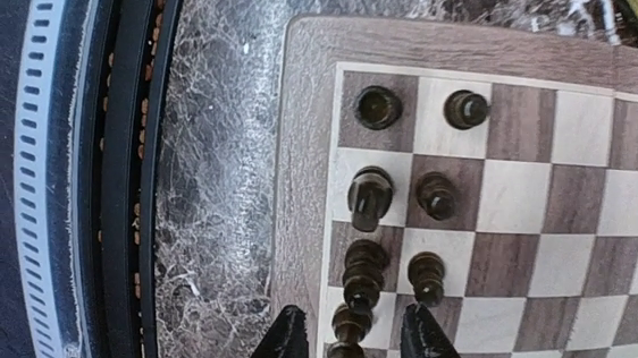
[request] How far must I push the gripper forward so the fingertips line up with the board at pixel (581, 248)?
[reply] 4.7 cm
[request] lateral offset of the board from the end effector's fingertips.
[reply] 10.1 cm to the right
